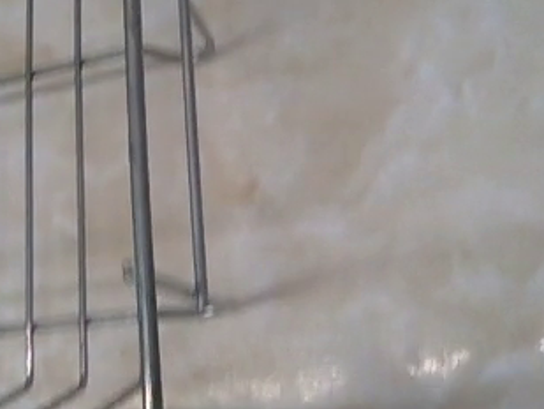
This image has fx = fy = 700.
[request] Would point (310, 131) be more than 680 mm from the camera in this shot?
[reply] No
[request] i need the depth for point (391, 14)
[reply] 285 mm
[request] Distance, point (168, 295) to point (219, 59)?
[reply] 105 mm
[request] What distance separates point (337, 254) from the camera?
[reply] 275 mm
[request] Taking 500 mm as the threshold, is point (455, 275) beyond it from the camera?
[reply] No
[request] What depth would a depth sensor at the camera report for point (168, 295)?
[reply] 292 mm
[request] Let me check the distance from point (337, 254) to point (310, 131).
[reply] 52 mm
